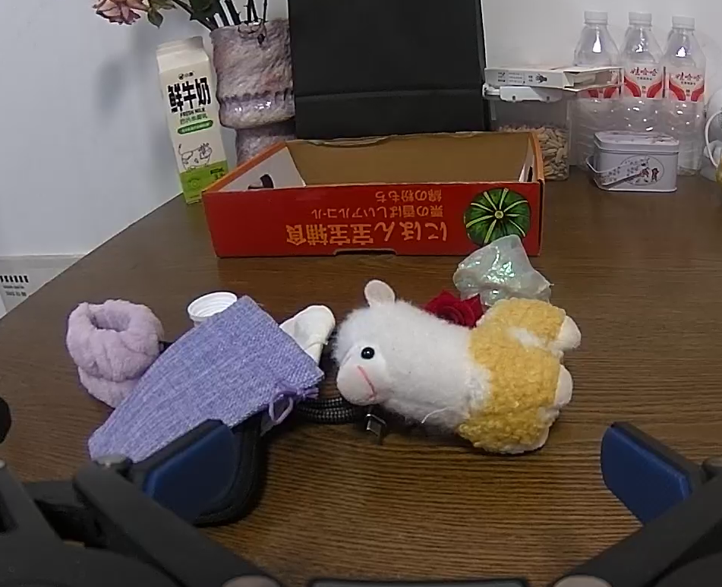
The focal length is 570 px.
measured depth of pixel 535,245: 485 mm
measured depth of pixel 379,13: 650 mm
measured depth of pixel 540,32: 702 mm
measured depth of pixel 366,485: 275 mm
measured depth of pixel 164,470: 102 mm
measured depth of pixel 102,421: 348 mm
